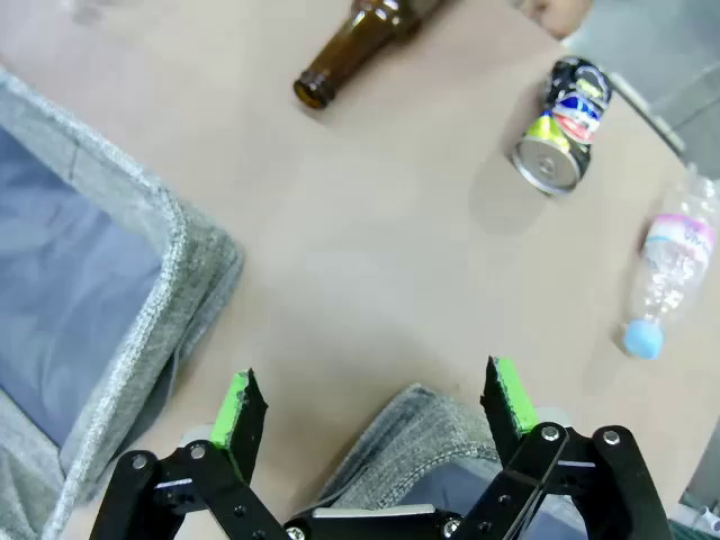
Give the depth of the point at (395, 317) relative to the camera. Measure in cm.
25.4 cm
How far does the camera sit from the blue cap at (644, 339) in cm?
24.1 cm
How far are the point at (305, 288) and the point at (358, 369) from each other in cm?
5.9 cm
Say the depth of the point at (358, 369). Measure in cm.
24.8 cm
